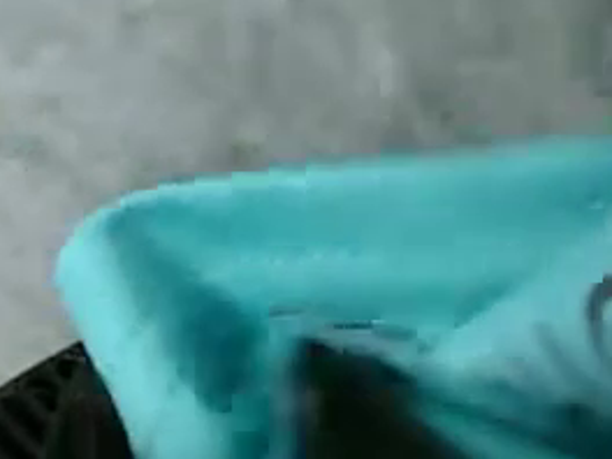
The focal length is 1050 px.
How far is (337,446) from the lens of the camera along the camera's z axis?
111 millimetres

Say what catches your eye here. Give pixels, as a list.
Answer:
- teal shirt (543, 302)

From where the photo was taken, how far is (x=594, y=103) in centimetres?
12.1

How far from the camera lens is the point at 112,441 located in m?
0.119

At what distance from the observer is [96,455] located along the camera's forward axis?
118 mm

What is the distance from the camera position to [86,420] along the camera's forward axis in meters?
0.116
